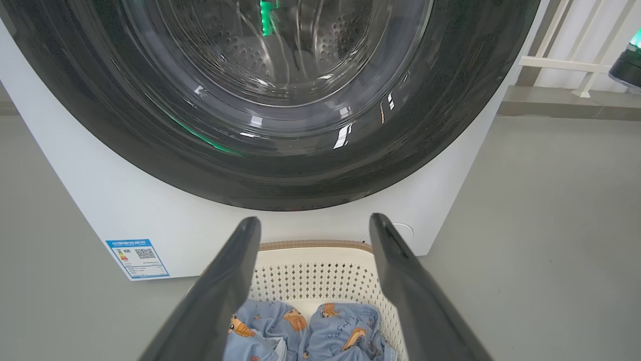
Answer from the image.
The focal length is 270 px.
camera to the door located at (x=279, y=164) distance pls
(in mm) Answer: Approximately 334 millimeters
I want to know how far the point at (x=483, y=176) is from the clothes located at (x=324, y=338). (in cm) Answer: Approximately 68.0 centimeters
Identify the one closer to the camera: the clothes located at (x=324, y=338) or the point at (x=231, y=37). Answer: The point at (x=231, y=37)
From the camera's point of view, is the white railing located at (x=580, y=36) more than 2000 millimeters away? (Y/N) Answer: N
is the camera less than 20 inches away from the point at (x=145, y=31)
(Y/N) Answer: Y
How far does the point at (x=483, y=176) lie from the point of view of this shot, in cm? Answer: Approximately 81.3 centimeters
